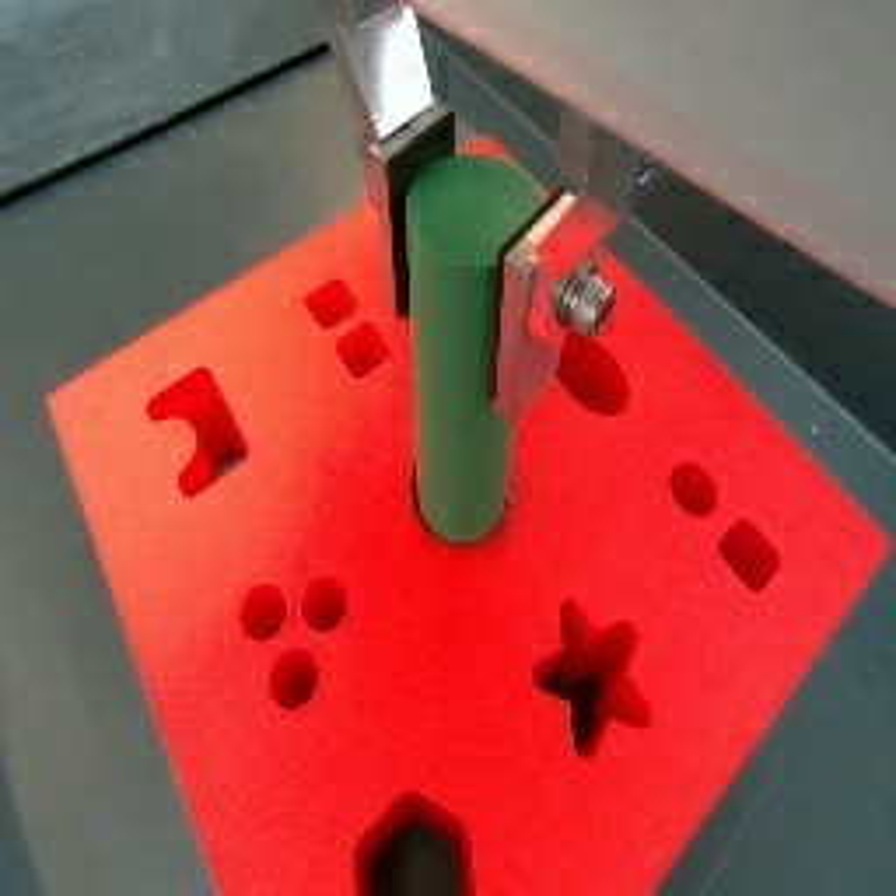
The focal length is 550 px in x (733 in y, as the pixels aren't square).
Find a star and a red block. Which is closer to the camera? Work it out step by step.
Star: pixel (589, 673), depth ≈ 20.1 cm
Red block: pixel (323, 677), depth ≈ 17.0 cm
Comparison: 17.0 < 20.1
Answer: red block
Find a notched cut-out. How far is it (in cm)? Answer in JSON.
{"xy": [194, 400], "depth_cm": 22.4}
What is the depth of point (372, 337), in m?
0.233
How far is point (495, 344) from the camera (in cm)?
13.2
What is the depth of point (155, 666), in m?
0.169
